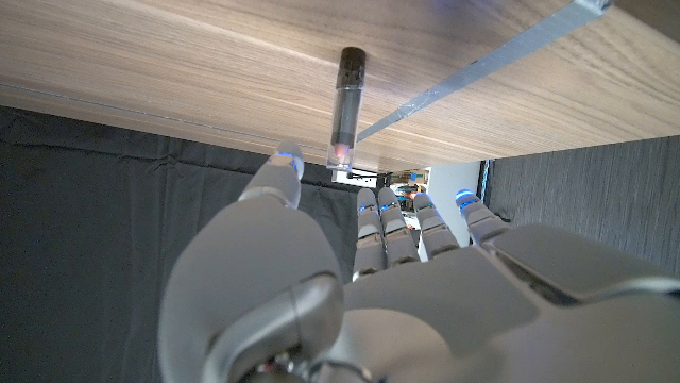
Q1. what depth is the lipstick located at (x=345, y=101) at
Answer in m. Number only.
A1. 0.161

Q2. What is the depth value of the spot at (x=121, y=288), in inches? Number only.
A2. 31.1

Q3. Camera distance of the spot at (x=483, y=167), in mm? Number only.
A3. 1788

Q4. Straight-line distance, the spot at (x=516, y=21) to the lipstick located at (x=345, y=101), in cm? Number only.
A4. 9.8

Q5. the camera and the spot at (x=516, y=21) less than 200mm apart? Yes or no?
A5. Yes.

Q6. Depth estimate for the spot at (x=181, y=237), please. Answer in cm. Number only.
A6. 80.6

